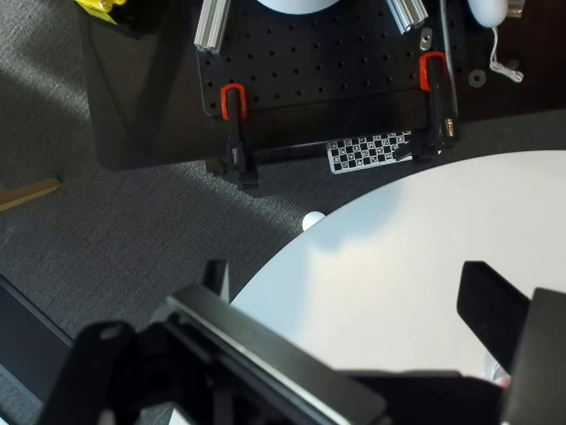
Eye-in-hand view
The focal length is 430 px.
depth excess of the spot at pixel (309, 19) over the spot at pixel (383, 396): 399 mm.
depth excess of the spot at pixel (469, 291) over the spot at pixel (550, 381): 72 mm.
depth excess of the spot at pixel (219, 52) over the spot at pixel (492, 288): 342 mm.
the spot at pixel (430, 91) distance from viewpoint: 466 mm.
